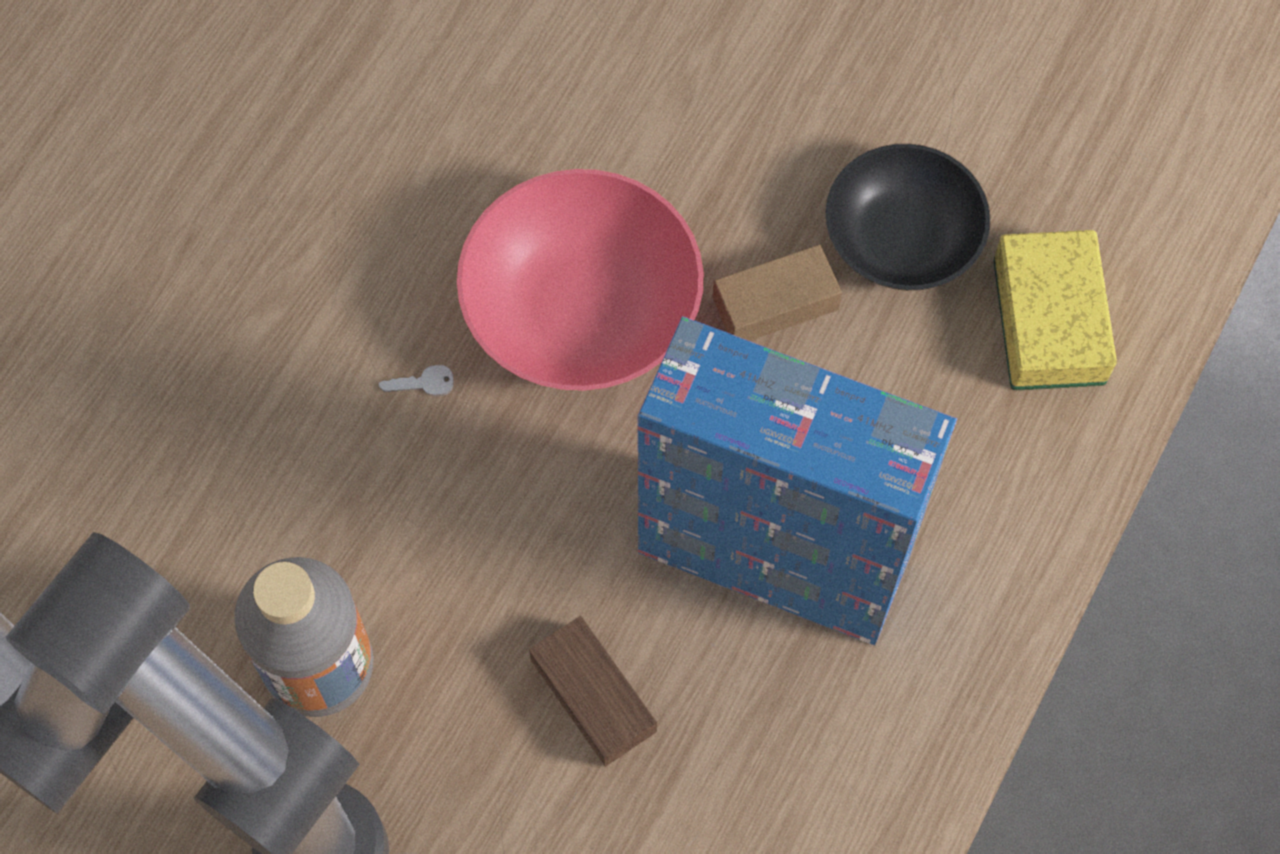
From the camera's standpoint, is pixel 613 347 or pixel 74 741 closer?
pixel 74 741

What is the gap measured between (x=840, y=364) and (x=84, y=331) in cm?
46.5

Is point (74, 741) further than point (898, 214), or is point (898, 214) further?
point (898, 214)

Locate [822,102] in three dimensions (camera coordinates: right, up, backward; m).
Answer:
(0.117, 0.209, -1.422)

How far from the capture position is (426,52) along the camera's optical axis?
1.44 meters

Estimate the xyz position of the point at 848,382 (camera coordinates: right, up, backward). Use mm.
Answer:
(105, 22, -1115)

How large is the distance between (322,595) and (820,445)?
0.920 feet

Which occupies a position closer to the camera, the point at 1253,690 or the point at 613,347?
the point at 613,347

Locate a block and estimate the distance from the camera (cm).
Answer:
(593, 691), 124.9 cm

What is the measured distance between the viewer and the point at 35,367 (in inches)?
53.19

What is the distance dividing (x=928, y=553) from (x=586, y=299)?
261mm

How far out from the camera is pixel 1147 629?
201.8 cm

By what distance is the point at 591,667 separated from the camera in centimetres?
125.5

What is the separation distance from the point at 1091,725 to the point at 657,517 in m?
0.88

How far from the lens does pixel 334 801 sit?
1125mm

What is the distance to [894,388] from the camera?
134.5 cm

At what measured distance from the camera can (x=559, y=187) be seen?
136.0cm

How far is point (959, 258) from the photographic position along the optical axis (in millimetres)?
1364

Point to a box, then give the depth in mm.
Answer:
[777,294], 1341 mm
